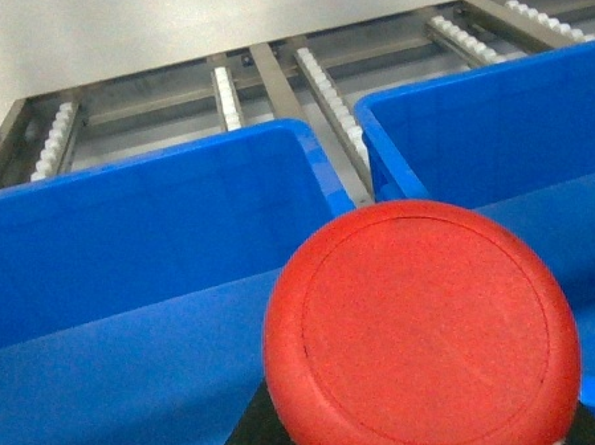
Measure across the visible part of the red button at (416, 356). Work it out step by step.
Real size ~ 3.7 cm
Edges: (264, 356), (581, 356)
Apparent size = 581 - 264 = 317 px
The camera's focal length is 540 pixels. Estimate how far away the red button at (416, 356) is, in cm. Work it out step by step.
Depth = focal length * real size / apparent size = 540 * 3.7 / 317 = 6.3 cm
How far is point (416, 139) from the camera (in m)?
0.49
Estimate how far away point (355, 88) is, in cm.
110.7
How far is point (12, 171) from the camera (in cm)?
83.9
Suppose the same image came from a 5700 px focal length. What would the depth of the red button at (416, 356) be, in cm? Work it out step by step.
Depth = focal length * real size / apparent size = 5700 * 3.7 / 317 = 66.5 cm
